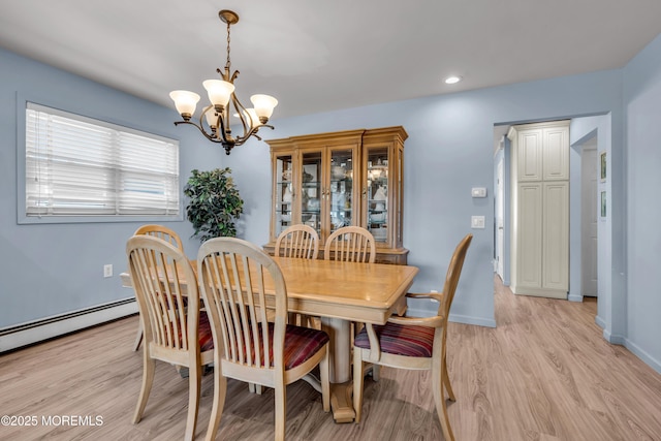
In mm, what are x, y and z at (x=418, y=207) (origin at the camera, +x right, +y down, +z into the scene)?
(974, -148, 3369)

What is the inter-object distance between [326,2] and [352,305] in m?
1.79

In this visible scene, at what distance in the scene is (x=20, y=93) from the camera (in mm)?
2514

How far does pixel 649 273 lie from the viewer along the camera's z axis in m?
2.33

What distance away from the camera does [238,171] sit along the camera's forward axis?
4.37 metres

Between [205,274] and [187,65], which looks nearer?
[205,274]

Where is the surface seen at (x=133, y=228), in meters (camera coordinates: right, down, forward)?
(-2.18, 0.09, 3.39)

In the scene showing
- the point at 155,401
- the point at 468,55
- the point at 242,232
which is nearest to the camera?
the point at 155,401

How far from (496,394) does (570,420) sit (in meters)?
0.37

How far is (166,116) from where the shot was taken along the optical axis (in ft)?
12.2

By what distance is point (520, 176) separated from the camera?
433cm

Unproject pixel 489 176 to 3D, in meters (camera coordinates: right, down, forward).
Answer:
(1.62, -0.45, 3.11)

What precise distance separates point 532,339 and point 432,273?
1040mm

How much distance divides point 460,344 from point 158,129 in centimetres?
396

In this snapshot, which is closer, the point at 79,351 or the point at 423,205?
the point at 79,351

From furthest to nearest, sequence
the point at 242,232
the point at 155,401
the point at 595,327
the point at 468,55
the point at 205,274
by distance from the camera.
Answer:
the point at 242,232 > the point at 595,327 > the point at 468,55 > the point at 155,401 > the point at 205,274

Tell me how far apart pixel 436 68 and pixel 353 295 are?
7.35ft

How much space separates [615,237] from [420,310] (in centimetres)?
187

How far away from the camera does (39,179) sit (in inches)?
105

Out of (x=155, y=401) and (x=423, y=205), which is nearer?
(x=155, y=401)

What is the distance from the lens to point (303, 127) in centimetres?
399

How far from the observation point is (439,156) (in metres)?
3.29

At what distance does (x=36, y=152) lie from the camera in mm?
2637
